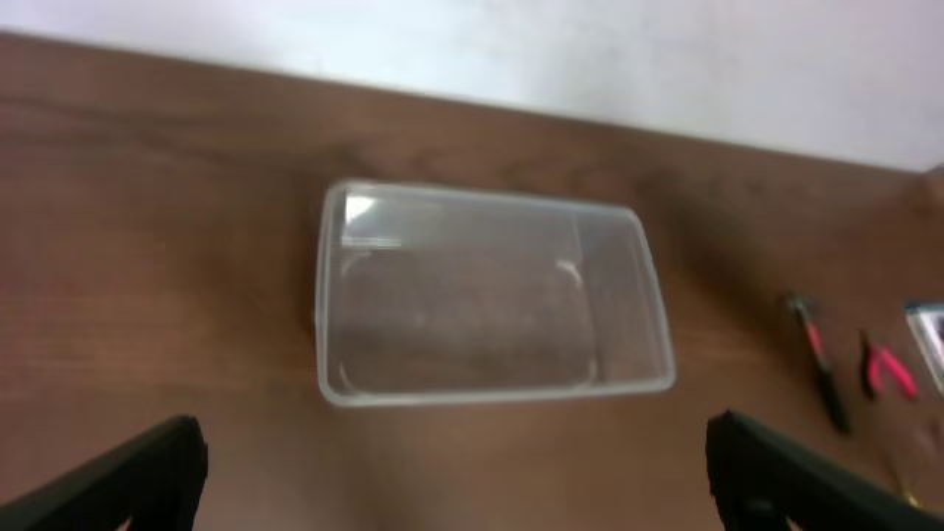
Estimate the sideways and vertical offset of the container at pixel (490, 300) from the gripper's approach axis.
right: 1.7 cm, down: 19.1 cm

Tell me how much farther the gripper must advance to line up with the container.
38.8 cm

